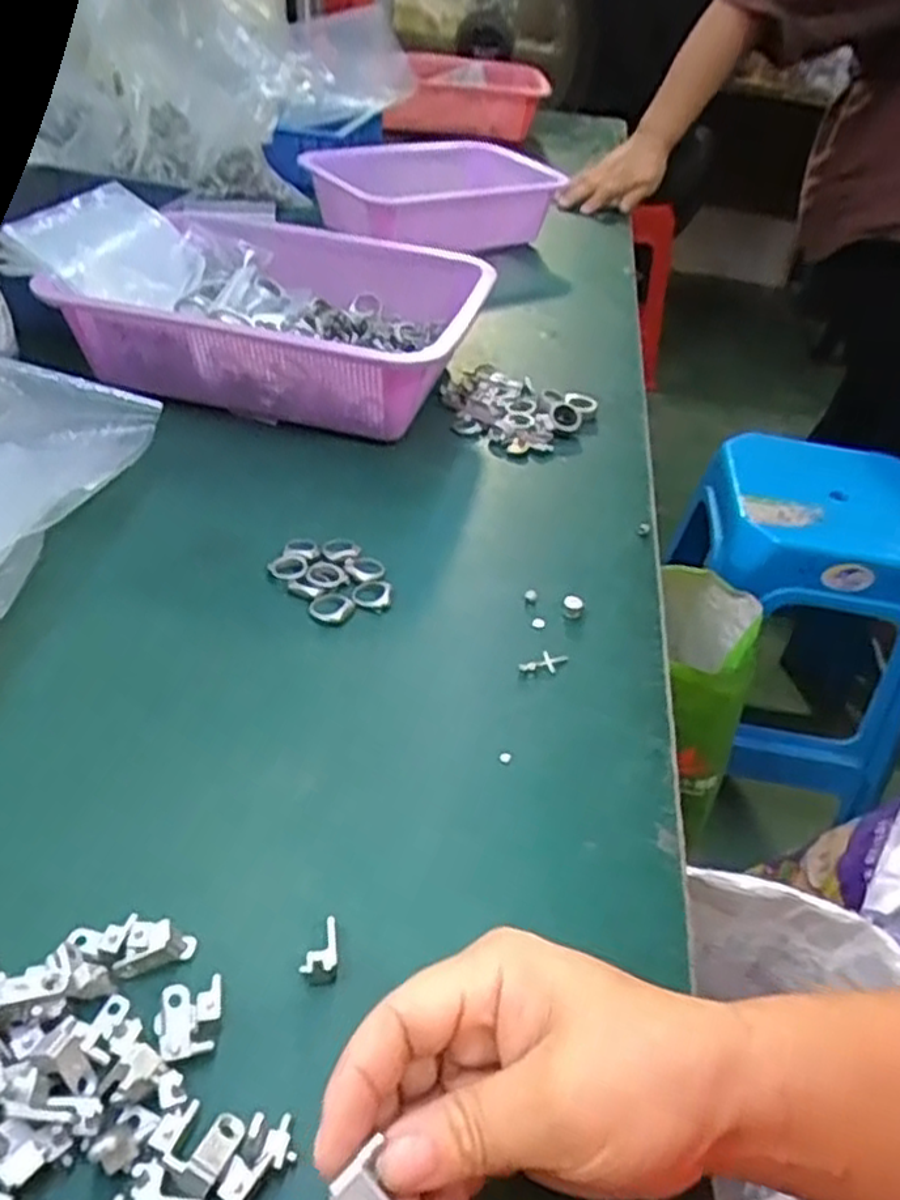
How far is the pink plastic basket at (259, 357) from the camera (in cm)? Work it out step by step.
Opposite edges: (31, 278), (450, 360)
True size ≈ 34.1 cm
Apparent size = √((450 − 31)² + (360 − 278)²) = 427 px
Focal length ≈ 860 px
Depth = focal length × true size ÷ apparent size = 860 × 34.1 ÷ 427 = 68.7 cm
